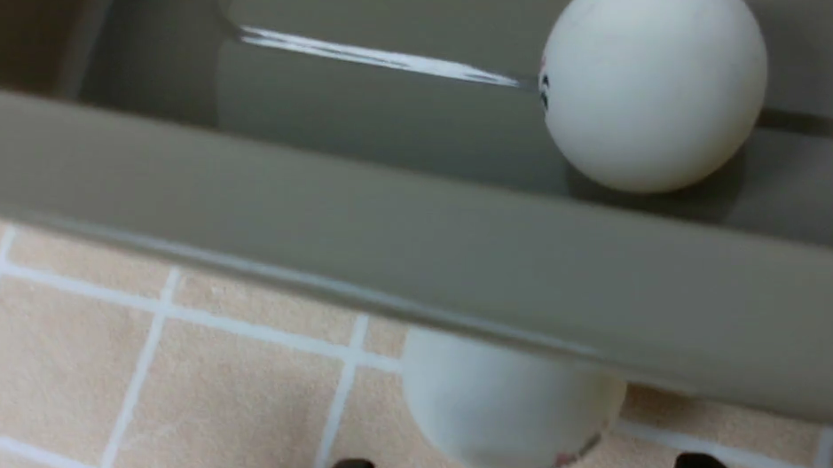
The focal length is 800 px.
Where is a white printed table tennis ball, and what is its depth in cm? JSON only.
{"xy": [513, 409], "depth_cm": 12.6}
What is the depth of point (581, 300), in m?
0.072
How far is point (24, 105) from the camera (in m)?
0.089
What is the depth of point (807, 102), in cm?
16.1
